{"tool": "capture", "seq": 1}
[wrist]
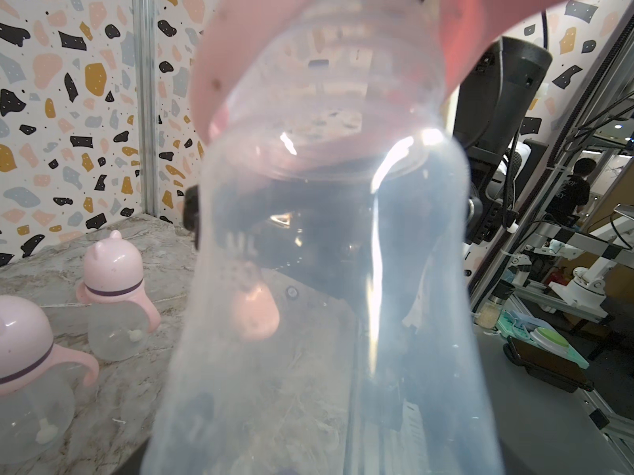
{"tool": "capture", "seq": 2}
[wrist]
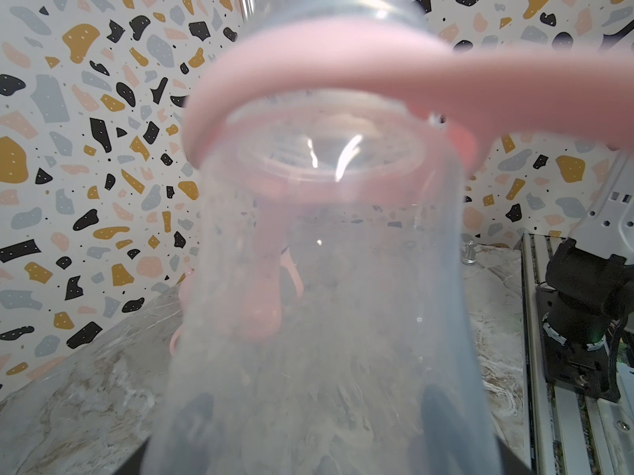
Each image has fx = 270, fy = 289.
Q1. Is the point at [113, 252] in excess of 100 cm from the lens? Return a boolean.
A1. false

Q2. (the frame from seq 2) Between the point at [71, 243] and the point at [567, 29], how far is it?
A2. 99.0 cm

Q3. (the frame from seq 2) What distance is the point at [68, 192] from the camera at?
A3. 48.3 cm

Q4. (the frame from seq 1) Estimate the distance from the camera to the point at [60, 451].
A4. 29.3 cm

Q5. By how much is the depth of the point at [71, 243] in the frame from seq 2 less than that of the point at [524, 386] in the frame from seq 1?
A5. 11.0 cm

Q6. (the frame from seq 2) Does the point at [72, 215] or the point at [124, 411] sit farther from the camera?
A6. the point at [72, 215]

